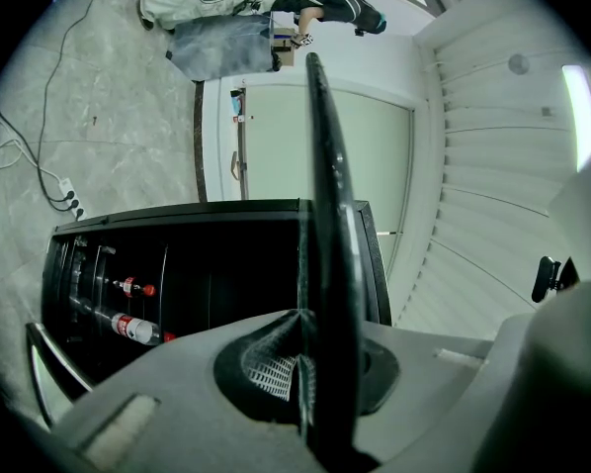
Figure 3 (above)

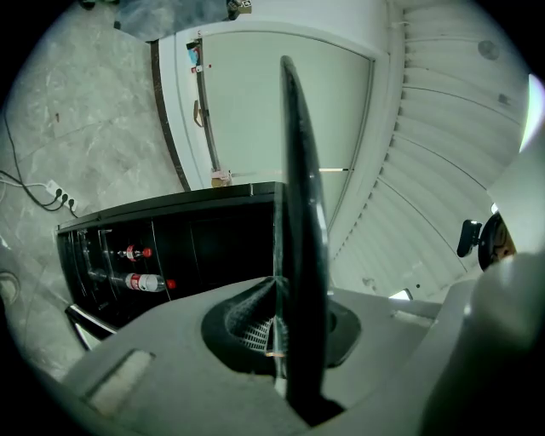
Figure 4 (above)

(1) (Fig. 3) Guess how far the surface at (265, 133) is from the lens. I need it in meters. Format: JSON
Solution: {"estimate_m": 1.36}
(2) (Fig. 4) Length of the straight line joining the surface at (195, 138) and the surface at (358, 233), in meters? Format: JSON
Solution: {"estimate_m": 3.02}
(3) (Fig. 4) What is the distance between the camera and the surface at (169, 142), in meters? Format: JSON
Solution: {"estimate_m": 1.03}
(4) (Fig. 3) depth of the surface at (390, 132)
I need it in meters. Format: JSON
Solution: {"estimate_m": 1.40}
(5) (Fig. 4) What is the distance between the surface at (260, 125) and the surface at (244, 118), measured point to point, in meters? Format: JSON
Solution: {"estimate_m": 0.19}
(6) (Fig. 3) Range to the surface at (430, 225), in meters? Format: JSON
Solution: {"estimate_m": 1.56}
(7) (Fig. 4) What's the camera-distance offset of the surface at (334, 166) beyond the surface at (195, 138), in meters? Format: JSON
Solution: {"estimate_m": 0.67}
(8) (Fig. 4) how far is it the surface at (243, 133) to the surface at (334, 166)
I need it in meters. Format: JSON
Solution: {"estimate_m": 1.36}
